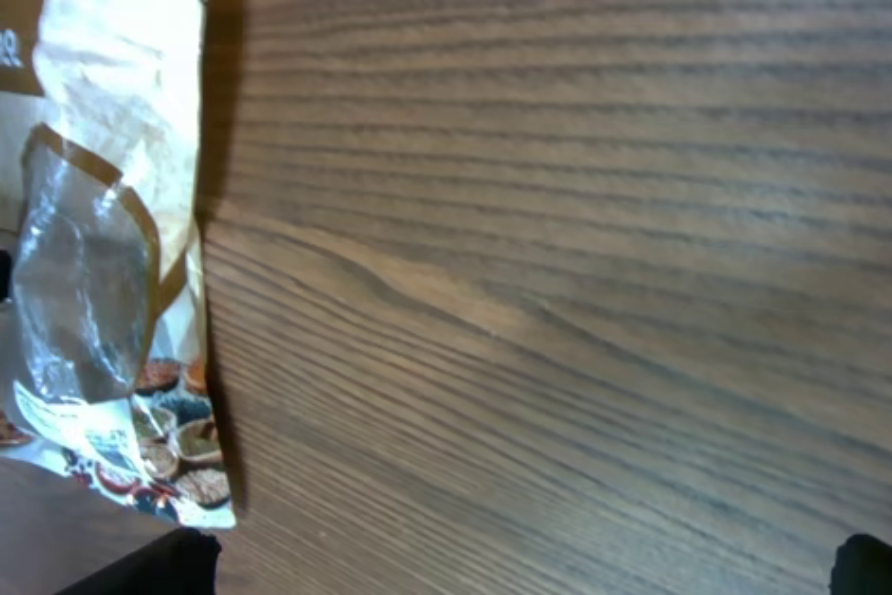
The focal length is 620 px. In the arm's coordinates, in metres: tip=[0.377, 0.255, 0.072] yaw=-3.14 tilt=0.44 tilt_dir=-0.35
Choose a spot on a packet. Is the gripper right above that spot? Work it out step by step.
Packet: pixel (72, 362)
Where the gripper would land: (660, 396)
Offset right in the image: about -0.193 m
Offset up in the image: about -0.007 m, ignoring height (the point only appears above the landing spot because of the viewpoint)
Image right, in the arm's axes = (cos(yaw), sin(yaw)) = (cos(-3.14), sin(-3.14)) = (-1.000, -0.002)
Image up, in the arm's axes = (-sin(yaw), cos(yaw)) = (0.002, -1.000)
Move = offset right * image right + offset up * image up = -0.193 * (-1.000, -0.002) + (-0.007) * (0.002, -1.000) = (0.193, 0.007) m
Goal = tip + move = (0.377, 0.255) + (0.193, 0.007) = (0.570, 0.262) m
Length of the move = sqrt(0.193^2 + 0.007^2) = 0.193 m
Lined up (within 0.02 m)? 0.193 >= 0.02, so no
